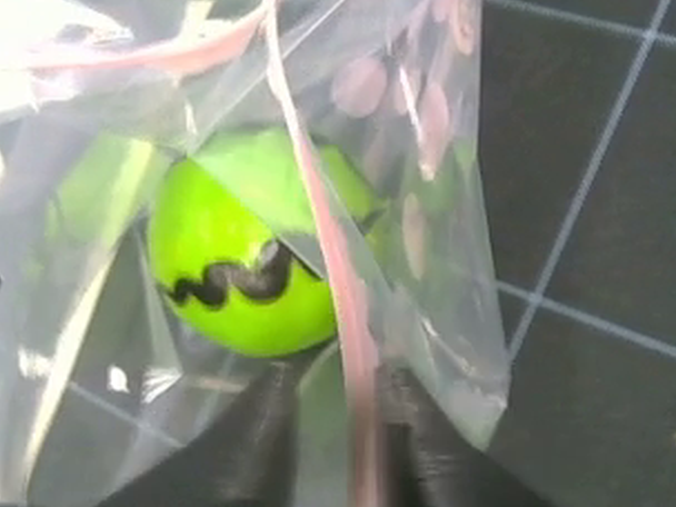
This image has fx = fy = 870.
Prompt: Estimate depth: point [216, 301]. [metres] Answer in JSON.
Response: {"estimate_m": 0.28}

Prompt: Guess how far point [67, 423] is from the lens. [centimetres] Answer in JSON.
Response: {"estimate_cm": 37}

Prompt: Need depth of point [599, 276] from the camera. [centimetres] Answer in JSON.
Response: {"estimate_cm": 30}

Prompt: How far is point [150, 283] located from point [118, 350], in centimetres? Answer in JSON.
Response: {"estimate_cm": 3}

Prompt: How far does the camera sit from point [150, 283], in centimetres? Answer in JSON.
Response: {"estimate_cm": 37}

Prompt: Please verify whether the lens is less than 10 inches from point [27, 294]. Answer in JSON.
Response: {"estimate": false}

